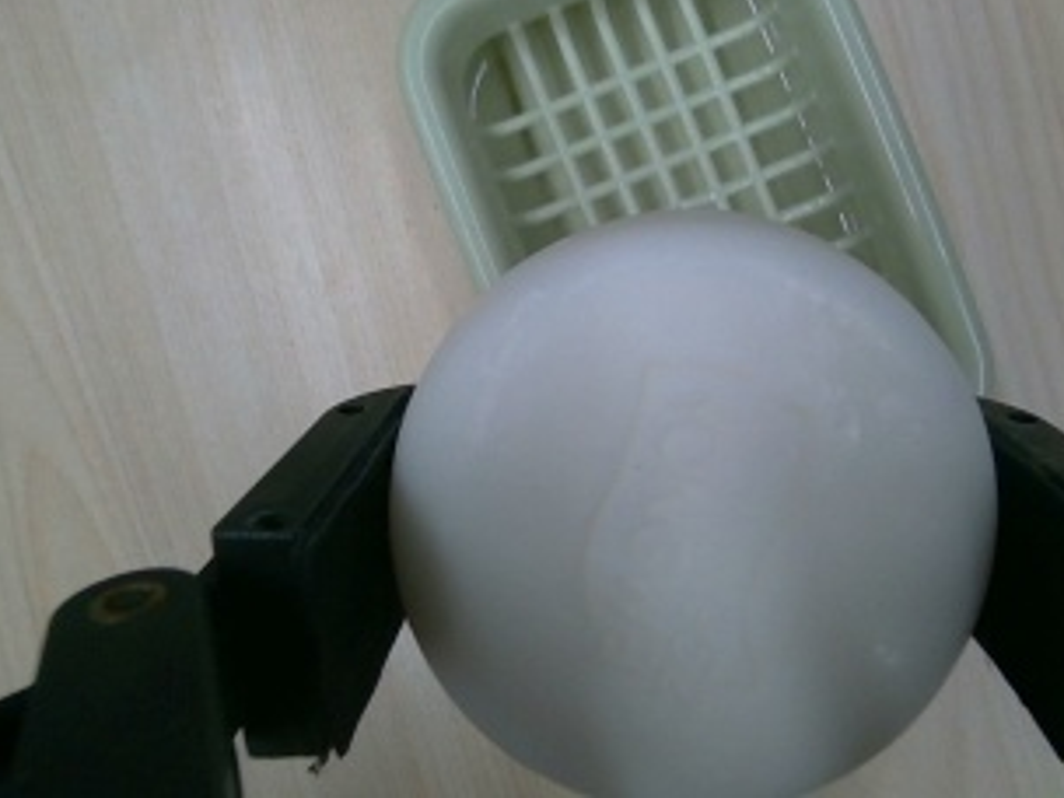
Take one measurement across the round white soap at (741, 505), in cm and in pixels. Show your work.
Actual size ≈ 6.0 cm
Edges: (393, 505), (992, 505)
Size in the image = 992 - 393 = 599 px
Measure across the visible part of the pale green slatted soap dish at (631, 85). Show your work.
Actual size ≈ 9.8 cm
Edges: (404, 68), (921, 177)
Size in the image = sqrt((921 - 404)^2 + (177 - 68)^2) = 528 px
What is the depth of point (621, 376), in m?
0.070
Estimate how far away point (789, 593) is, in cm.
7.0
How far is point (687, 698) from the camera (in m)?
0.070
